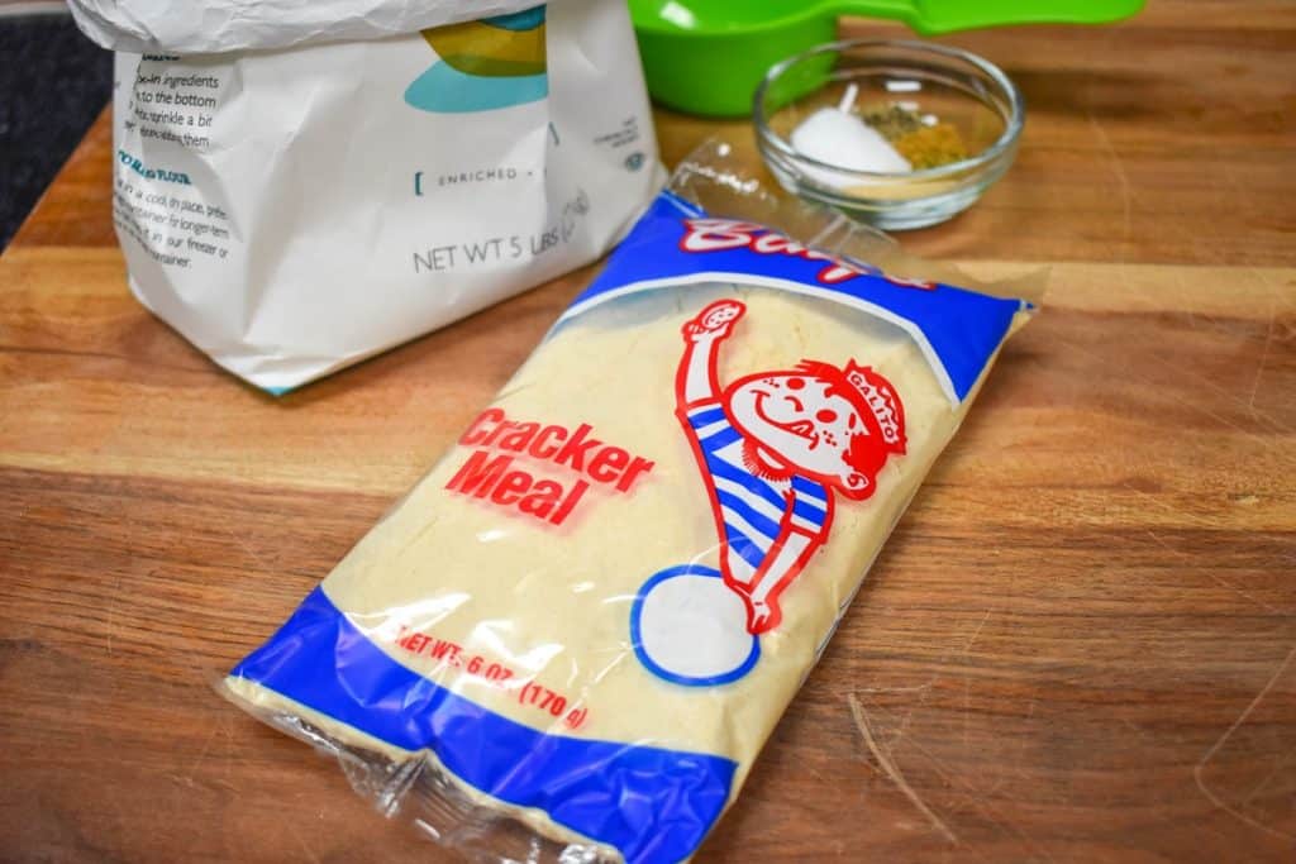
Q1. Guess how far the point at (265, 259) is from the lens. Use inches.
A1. About 20.6 in.

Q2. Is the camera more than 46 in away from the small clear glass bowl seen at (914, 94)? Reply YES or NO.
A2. NO.

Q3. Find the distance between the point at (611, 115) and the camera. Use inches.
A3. About 22.1 in.

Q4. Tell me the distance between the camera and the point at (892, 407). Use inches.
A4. About 19.4 in.

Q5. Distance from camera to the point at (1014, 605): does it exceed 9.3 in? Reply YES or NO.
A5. YES.

